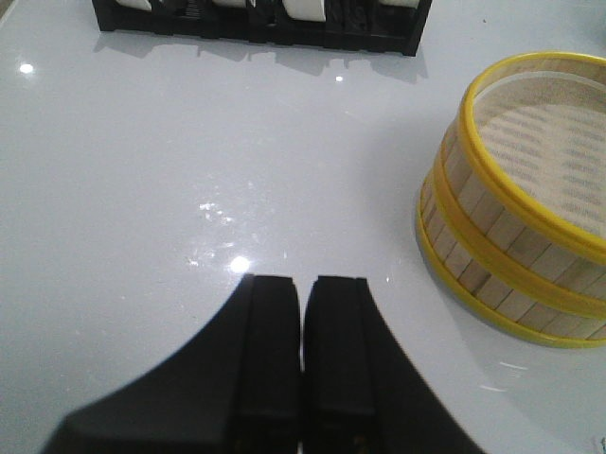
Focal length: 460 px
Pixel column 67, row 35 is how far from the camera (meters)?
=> 0.576 m.
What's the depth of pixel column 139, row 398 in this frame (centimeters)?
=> 6.9 cm.
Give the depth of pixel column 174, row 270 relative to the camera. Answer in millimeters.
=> 391 mm.
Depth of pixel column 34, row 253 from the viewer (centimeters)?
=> 39.0 cm.
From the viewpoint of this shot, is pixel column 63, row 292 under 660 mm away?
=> Yes.
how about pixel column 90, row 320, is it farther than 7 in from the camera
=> Yes.
